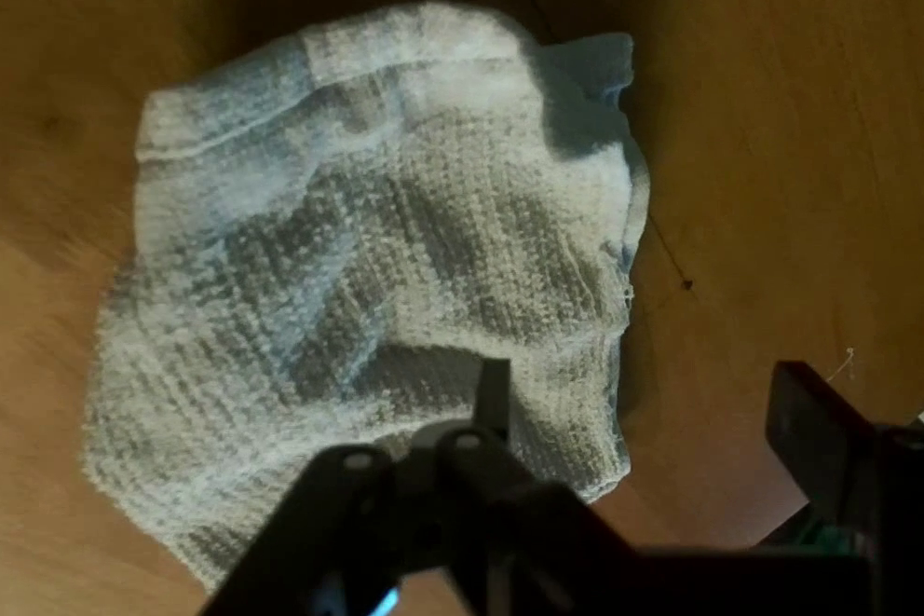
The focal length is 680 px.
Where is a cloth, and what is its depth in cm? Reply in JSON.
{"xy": [393, 184], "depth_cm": 19.2}
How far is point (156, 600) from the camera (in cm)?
26.0
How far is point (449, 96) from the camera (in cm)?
18.6
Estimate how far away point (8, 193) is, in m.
0.173
